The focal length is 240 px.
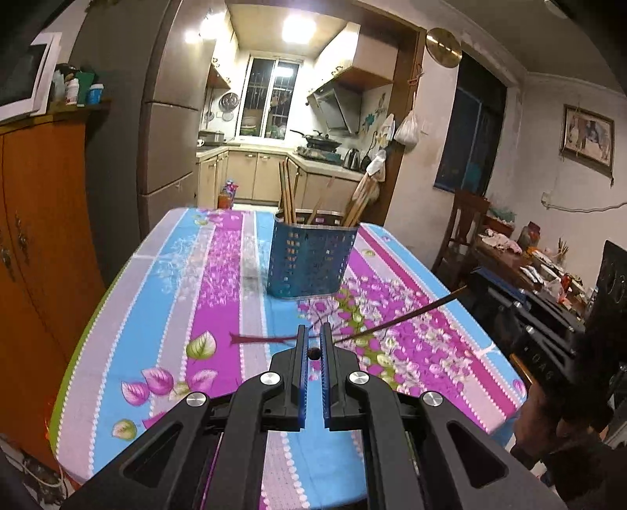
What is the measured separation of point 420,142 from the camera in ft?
4.754

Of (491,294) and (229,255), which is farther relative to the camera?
(229,255)

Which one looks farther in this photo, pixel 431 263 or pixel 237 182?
pixel 237 182

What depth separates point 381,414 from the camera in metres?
0.061

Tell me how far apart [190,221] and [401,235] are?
160.4 cm

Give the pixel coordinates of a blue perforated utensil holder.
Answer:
[310, 256]

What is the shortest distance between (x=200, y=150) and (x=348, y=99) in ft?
5.137

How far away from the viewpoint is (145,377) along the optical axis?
22.9 centimetres

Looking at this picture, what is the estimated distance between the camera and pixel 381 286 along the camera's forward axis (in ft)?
1.746

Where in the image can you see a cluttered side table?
[524, 259]

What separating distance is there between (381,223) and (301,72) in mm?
2841

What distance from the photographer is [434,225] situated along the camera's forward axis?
1862 mm

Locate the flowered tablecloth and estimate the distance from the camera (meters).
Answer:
(219, 275), 0.449 meters

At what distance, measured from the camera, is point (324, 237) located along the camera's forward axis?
0.384m

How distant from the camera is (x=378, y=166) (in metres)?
1.588

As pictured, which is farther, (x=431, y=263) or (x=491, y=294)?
(x=431, y=263)

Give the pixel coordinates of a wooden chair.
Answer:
(462, 231)

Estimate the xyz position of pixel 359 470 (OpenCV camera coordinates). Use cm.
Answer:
(5.2, 22.2, 19.2)

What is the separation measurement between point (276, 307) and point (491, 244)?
1.287 meters

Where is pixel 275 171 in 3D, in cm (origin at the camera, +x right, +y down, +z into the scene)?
(-49.3, -127.4, 302.3)

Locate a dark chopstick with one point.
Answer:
(412, 314)

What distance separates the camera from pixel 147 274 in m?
0.398
